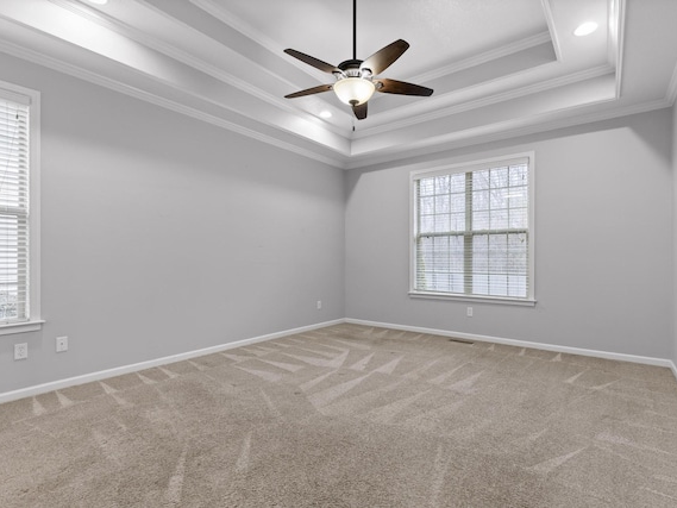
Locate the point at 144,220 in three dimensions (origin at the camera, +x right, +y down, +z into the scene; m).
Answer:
(-1.92, -0.33, 3.69)

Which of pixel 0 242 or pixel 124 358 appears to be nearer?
pixel 0 242

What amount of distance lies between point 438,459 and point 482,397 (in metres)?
1.06

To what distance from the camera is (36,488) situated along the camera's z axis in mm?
1824

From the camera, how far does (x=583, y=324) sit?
408 centimetres

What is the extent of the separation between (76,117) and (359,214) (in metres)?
3.89

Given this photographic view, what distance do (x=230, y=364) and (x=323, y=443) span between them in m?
1.92

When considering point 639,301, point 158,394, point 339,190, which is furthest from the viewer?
point 339,190

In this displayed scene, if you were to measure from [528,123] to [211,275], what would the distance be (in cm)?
414

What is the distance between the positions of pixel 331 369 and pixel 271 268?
6.10ft

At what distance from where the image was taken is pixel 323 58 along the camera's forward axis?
3942 mm

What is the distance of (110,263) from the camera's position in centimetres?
344

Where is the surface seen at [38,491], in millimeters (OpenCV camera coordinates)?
(-1435, 1142, 1796)

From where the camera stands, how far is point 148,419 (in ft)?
8.45

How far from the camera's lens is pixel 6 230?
2.93 meters

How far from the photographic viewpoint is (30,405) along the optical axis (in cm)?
282

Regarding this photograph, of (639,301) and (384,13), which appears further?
(639,301)

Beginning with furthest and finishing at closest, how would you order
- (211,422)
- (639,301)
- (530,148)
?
(530,148) → (639,301) → (211,422)

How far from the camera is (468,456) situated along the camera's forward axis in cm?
206

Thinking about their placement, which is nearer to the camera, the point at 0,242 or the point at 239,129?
the point at 0,242

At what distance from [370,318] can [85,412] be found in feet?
13.1

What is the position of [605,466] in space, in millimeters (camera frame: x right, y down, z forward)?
(1450, 1158, 1946)

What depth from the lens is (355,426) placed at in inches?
95.7
